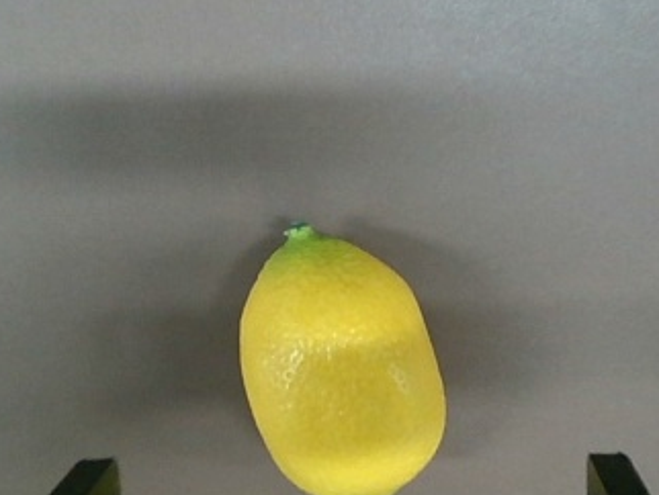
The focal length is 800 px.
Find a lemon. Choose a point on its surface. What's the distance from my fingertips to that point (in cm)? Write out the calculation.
Where the fingertips would meet: at (355, 467), depth ≈ 16.4 cm
Lemon: at (342, 369), depth ≈ 22.9 cm
Forward = object depth − fingertip depth = 22.9 − 16.4 = 6.5 cm
Right of the fingertips ≈ -0.8 cm
Down from the fingertips ≈ -0.5 cm
Total distance = √(forward² + right² + down²) = √(6.5² + (-0.8)² + (-0.5)²) = 6.6 cm
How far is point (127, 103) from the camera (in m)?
0.271
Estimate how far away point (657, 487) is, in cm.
29.8
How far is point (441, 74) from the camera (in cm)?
27.0
